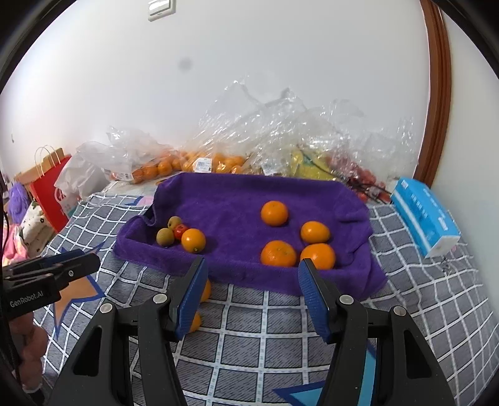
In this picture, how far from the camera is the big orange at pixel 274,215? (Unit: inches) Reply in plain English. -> The distance between the lens and the big orange at pixel 274,215 is 11.2 inches.
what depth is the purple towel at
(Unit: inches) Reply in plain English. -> The camera is separated from the purple towel by 13.6 inches.
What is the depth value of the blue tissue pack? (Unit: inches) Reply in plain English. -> Relative to the camera, the blue tissue pack sits at a depth of 10.0 inches.
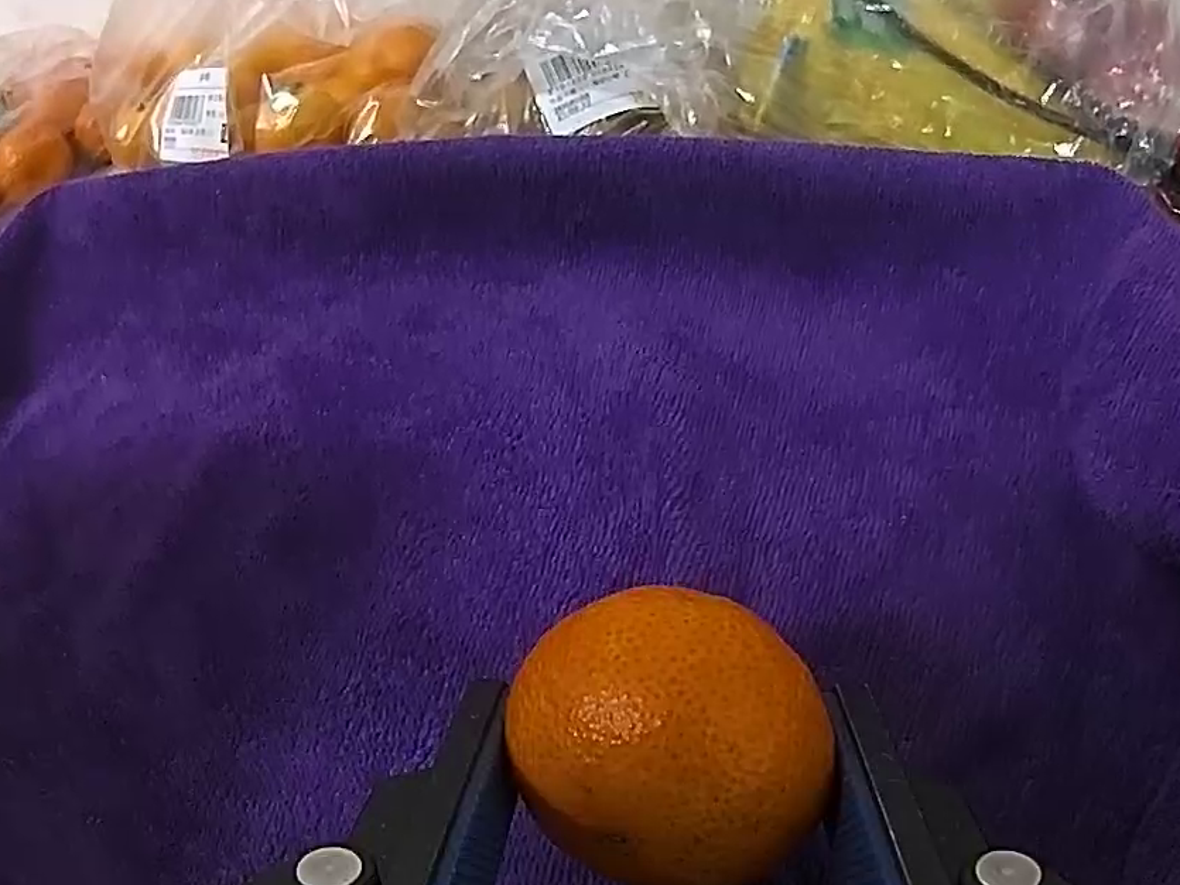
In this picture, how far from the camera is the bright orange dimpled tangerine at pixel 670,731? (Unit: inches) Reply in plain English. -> The distance between the lens and the bright orange dimpled tangerine at pixel 670,731 is 3.7 inches.
